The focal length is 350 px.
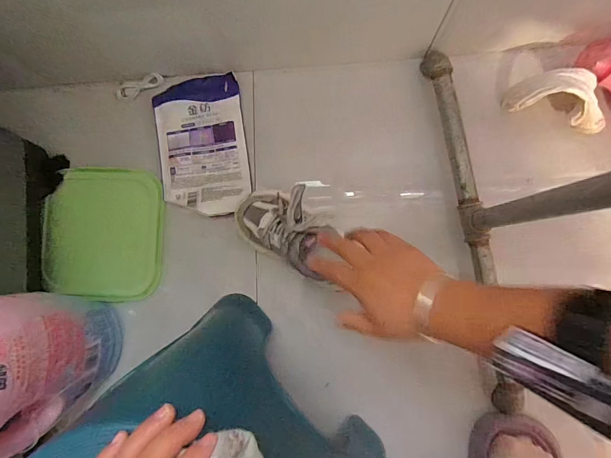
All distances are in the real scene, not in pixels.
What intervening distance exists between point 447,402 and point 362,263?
0.288m

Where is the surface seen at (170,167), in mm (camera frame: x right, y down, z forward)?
(-207, -95, 530)

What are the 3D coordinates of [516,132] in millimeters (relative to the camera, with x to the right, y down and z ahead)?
(297, -137, 522)

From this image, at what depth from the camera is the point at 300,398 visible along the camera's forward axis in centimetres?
49.8

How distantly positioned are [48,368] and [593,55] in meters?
0.748

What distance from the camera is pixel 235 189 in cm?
52.8

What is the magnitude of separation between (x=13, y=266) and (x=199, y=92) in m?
0.350

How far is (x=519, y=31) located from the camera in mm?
525

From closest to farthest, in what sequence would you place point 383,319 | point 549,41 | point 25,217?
point 383,319
point 25,217
point 549,41

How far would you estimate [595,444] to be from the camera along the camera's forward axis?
0.510m

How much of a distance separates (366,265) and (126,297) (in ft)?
1.209

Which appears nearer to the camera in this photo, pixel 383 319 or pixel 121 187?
pixel 383 319

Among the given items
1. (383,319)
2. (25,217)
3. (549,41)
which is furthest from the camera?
(549,41)

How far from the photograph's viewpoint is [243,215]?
0.483m

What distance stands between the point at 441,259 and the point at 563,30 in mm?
360

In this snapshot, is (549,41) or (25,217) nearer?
(25,217)

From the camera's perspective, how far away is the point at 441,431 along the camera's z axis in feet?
1.649

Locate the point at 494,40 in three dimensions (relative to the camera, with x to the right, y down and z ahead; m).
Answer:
(0.265, -0.266, 0.518)

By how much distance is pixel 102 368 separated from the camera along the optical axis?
48.2 cm

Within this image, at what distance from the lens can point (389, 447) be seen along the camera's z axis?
1.644 ft

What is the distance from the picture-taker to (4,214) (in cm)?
42.8

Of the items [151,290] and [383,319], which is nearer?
[383,319]

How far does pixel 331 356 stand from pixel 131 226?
356mm
